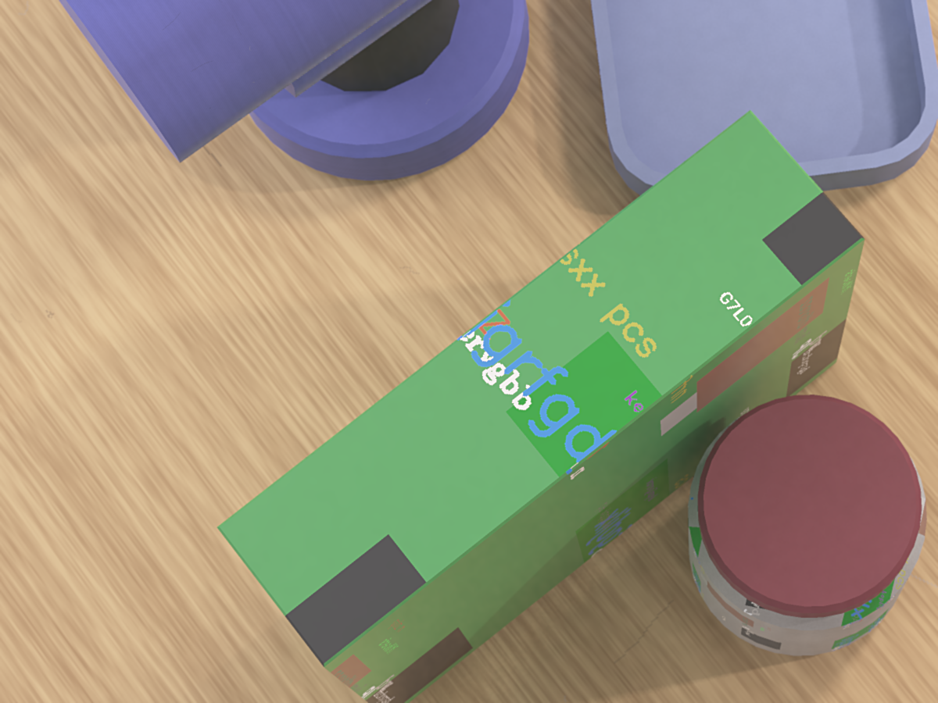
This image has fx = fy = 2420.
depth from camera for the box located at (555, 418)
Give it in millimetres. 750mm
Determine whether point (276, 658) is positioned at a distance of less than 2000mm from the camera. Yes or no? yes
Looking at this photo, is point (179, 586) farther from the camera than point (688, 396)? Yes or no? yes
